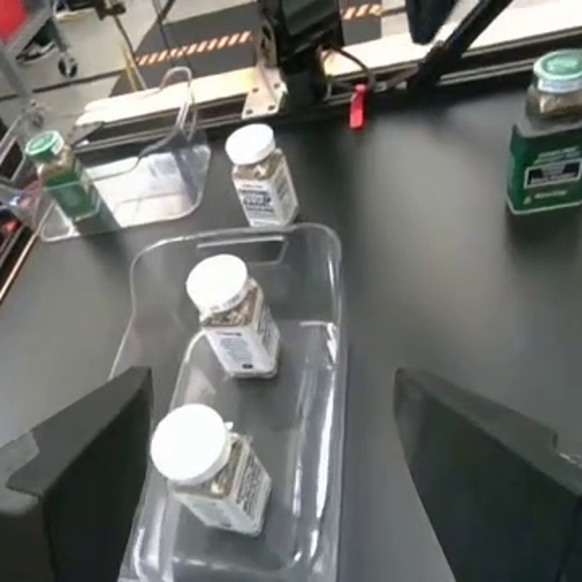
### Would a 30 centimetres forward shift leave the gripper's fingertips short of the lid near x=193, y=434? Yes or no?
no

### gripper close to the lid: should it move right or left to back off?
right

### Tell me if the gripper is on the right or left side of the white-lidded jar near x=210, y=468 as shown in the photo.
right

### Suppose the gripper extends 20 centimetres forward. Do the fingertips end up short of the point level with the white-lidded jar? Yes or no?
no

